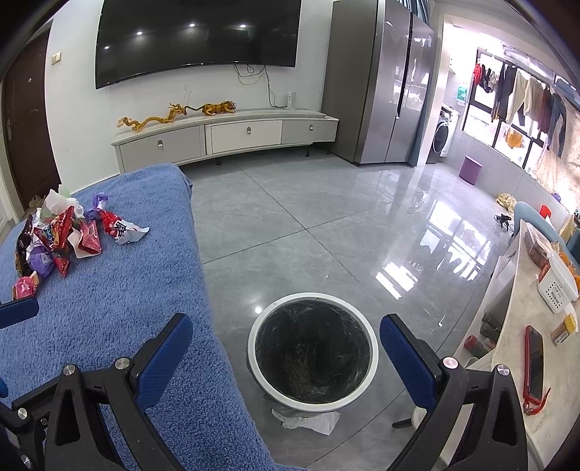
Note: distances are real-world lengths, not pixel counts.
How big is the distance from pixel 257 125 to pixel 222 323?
4.638ft

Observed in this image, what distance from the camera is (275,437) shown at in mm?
442

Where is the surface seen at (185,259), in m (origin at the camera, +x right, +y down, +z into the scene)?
(-0.121, 0.008, 0.247)

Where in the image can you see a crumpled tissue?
(308,422)

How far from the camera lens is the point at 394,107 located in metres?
1.550

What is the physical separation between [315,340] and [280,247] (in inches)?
20.26

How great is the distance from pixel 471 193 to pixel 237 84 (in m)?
2.890

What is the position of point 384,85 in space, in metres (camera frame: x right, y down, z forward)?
(0.808, -1.385, 1.331)

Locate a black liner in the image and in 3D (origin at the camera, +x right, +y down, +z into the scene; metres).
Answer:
(314, 357), at (0.072, 0.276, 0.537)

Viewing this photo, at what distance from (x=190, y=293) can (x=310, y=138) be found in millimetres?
1909

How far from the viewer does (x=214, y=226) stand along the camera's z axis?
1.050m

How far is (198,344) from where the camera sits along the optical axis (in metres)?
0.174

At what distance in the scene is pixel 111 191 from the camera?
35.3 centimetres

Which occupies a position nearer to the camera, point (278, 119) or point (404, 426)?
point (404, 426)

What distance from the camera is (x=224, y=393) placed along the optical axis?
5.89 inches

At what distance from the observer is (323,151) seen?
6.715 feet

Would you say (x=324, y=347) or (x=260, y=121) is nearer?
(x=324, y=347)

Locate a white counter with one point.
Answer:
(551,362)

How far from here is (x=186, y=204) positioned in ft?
1.145

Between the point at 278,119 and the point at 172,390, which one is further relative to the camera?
the point at 278,119

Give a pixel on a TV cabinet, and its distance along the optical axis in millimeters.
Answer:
[225,138], 1407 millimeters
